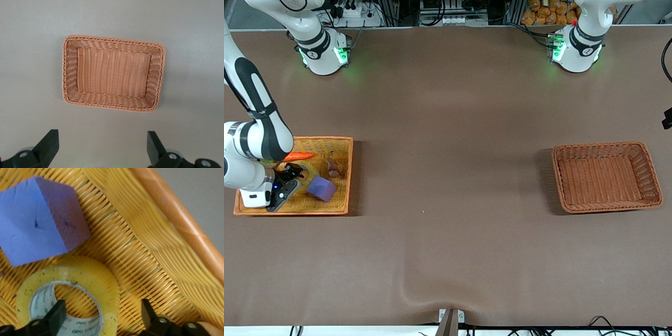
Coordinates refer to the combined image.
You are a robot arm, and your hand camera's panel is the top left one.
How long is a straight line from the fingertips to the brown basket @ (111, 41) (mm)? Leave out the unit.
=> 387
